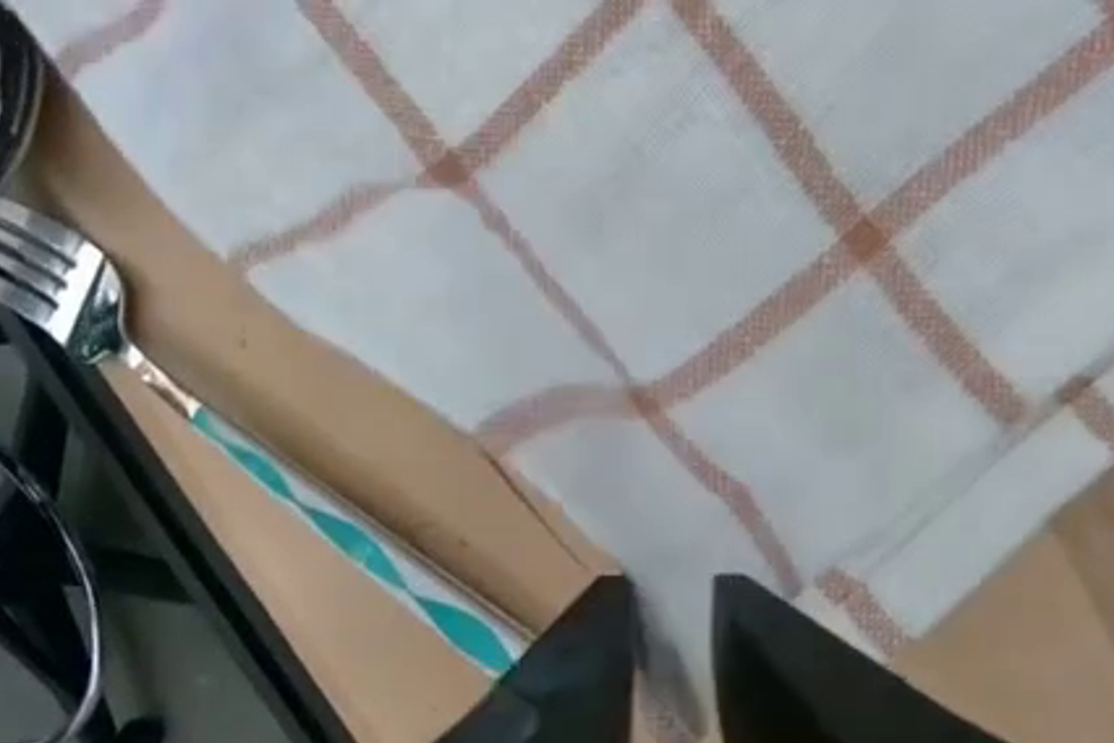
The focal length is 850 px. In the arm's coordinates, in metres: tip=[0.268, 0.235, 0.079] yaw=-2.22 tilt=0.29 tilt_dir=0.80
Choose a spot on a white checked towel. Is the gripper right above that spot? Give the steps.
White checked towel: pixel (809, 260)
Where the gripper would land: (762, 429)
Gap right in the picture: about 0.008 m
Gap up in the picture: about 0.037 m
Picture right, in the arm's axes = (cos(yaw), sin(yaw)) = (cos(-2.22), sin(-2.22)) = (-0.605, -0.797)
Picture up, in the arm's axes = (-sin(yaw), cos(yaw)) = (0.797, -0.605)
Move = gap right * picture right + gap up * picture up = 0.008 * (-0.605, -0.797) + 0.037 * (0.797, -0.605) = (0.025, -0.029) m
Target = tip + move = (0.268, 0.235) + (0.025, -0.029) = (0.293, 0.206) m
Distance to move = sqrt(0.025^2 + (-0.029)^2) = 0.038 m
Lined up (within 0.02 m)? 0.038 >= 0.02, so no
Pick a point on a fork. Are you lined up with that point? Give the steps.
Fork: pixel (19, 257)
Where the gripper would land: (762, 429)
Gap right in the picture: about -0.183 m
Gap up in the picture: about 0.036 m
Picture right, in the arm's axes = (cos(yaw), sin(yaw)) = (cos(-2.22), sin(-2.22)) = (-0.605, -0.797)
Picture up, in the arm's axes = (-sin(yaw), cos(yaw)) = (0.797, -0.605)
Move = gap right * picture right + gap up * picture up = -0.183 * (-0.605, -0.797) + 0.036 * (0.797, -0.605) = (0.139, 0.124) m
Target = tip + move = (0.268, 0.235) + (0.139, 0.124) = (0.407, 0.359) m
Distance to move = sqrt(0.139^2 + 0.124^2) = 0.186 m
Lined up (within 0.02 m)? 0.186 >= 0.02, so no
